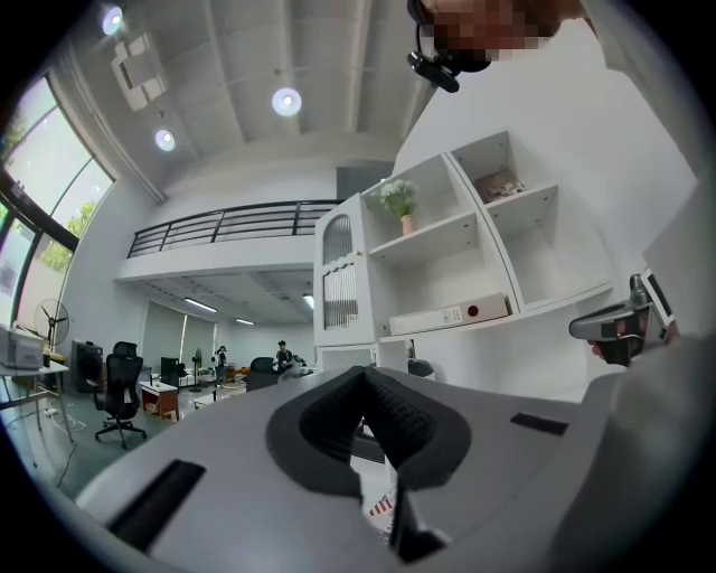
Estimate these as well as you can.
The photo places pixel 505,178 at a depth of 0.53 meters.
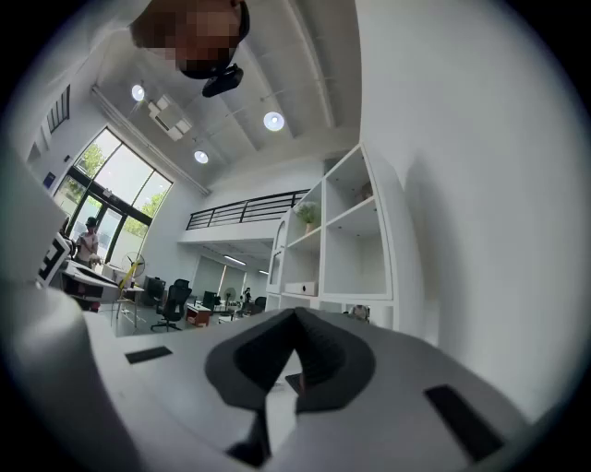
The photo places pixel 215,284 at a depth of 5.87 meters.
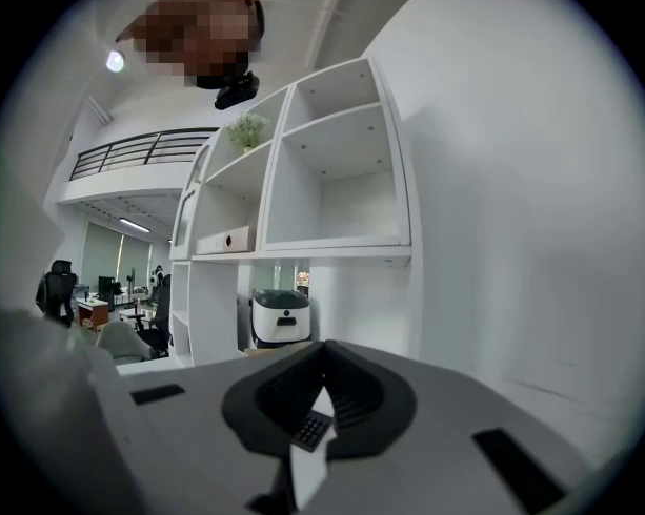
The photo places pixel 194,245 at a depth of 0.51 meters.
